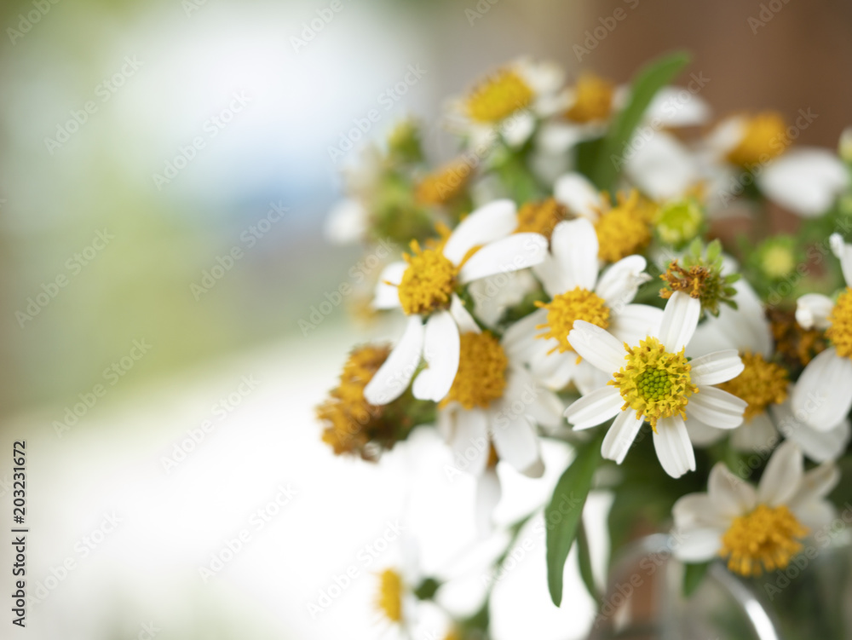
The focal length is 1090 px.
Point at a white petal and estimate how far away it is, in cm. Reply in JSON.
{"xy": [504, 256], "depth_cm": 12.8}
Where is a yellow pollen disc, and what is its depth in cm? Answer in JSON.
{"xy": [354, 406], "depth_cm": 13.7}
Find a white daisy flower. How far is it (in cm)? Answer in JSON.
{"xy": [442, 299], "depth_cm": 13.3}
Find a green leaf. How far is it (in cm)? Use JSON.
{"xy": [568, 511], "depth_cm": 12.9}
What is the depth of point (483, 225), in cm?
13.3
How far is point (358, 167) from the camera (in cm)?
17.0
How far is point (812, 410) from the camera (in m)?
0.130
